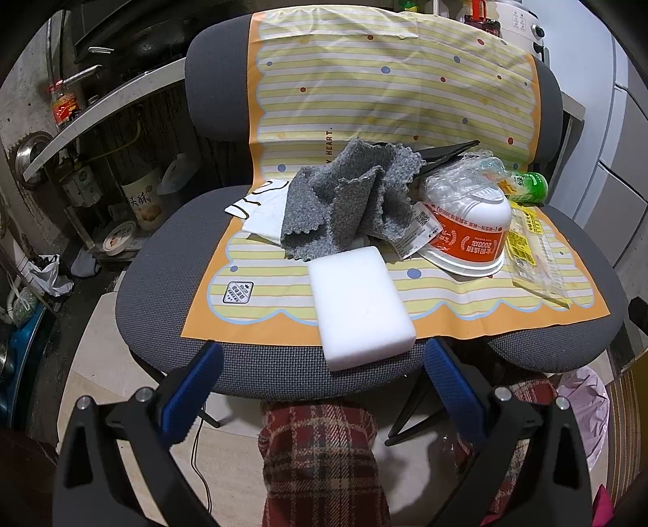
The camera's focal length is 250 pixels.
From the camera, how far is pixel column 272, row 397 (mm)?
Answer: 197
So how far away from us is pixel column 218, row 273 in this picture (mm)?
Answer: 268
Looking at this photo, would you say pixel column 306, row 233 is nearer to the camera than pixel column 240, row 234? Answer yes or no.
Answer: yes
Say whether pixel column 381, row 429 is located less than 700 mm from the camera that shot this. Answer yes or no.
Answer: yes
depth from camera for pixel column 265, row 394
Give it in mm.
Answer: 195
